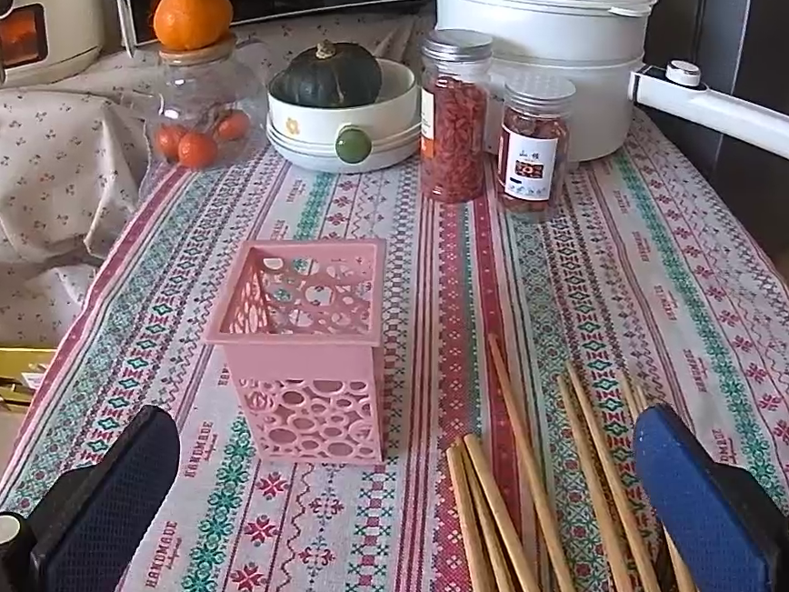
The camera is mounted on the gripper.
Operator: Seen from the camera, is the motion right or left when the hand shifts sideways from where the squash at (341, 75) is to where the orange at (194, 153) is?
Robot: left
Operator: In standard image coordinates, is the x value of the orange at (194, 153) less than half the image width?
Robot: yes
